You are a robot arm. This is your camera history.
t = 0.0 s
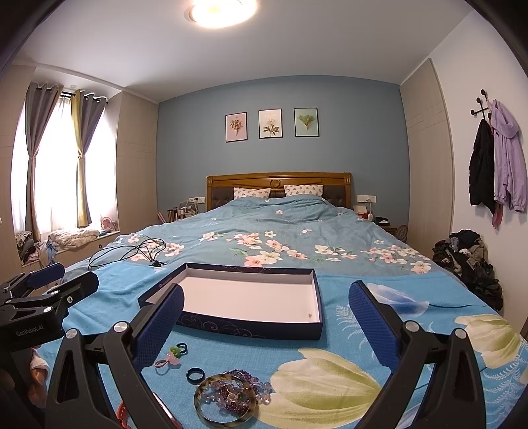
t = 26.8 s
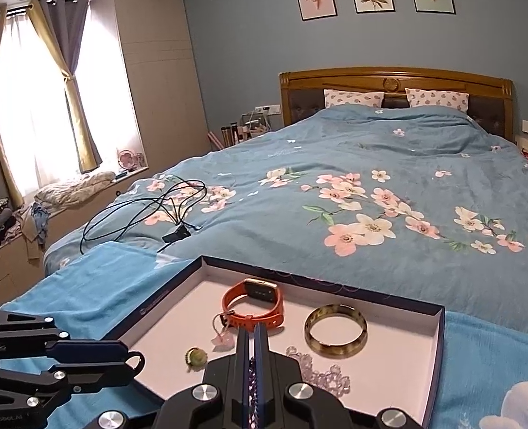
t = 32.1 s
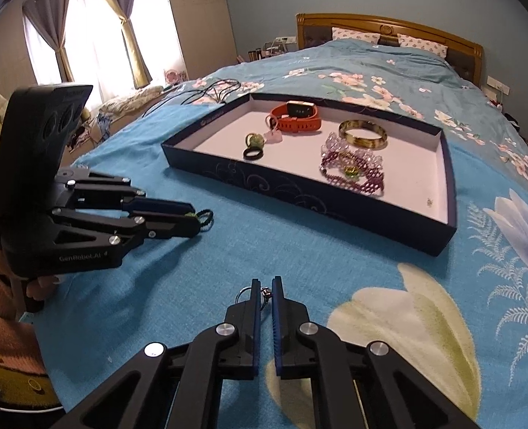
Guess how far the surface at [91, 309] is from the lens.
0.4 ft.
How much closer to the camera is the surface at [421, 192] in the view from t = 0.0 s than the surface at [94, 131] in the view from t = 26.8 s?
1.4 ft.
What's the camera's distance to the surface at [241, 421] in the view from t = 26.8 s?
0.2 ft.
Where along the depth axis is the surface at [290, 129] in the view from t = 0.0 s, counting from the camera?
7.5 ft.
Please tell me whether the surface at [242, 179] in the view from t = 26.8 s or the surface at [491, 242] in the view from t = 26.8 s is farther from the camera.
The surface at [242, 179] in the view from t = 26.8 s.
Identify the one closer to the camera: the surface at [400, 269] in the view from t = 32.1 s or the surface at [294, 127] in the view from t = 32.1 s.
The surface at [400, 269] in the view from t = 32.1 s.
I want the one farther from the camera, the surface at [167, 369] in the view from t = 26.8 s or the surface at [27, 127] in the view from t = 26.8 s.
The surface at [27, 127] in the view from t = 26.8 s.
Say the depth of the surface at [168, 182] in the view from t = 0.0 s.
8.9 ft.
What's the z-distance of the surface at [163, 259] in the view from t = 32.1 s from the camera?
0.5 ft.
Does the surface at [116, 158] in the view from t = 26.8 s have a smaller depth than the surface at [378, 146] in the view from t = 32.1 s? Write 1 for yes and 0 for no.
0
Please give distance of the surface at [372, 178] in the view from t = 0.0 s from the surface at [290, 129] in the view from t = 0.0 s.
3.9 ft.
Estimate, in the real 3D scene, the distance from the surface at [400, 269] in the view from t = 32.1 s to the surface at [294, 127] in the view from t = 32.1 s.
0.7 ft.
